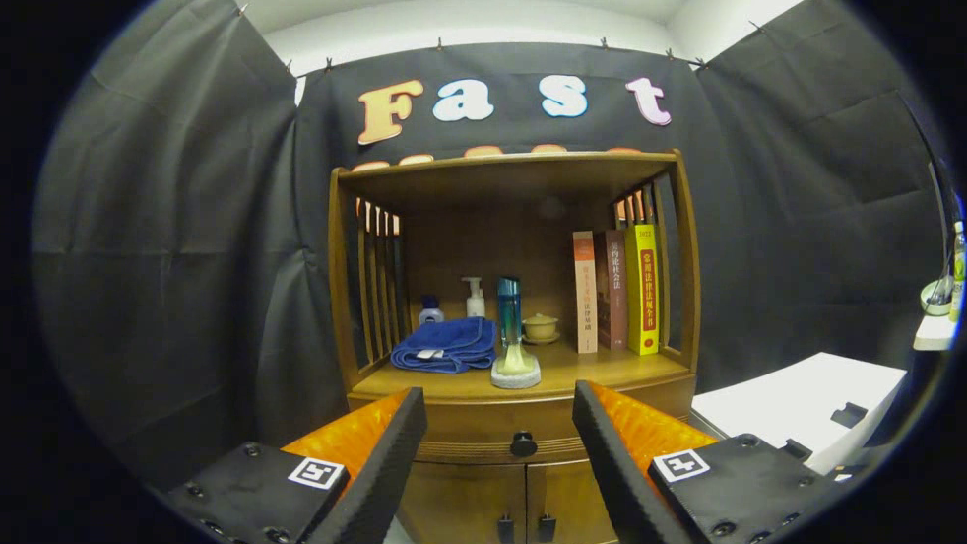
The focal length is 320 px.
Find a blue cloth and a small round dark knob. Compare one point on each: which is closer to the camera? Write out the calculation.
Blue cloth: at (464, 337), depth ≈ 66.6 cm
Small round dark knob: at (525, 445), depth ≈ 42.6 cm
Depths: 42.6 < 66.6
Closer to the camera: small round dark knob
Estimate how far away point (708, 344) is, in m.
1.17
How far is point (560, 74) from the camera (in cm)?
135.4
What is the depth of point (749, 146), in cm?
122.2
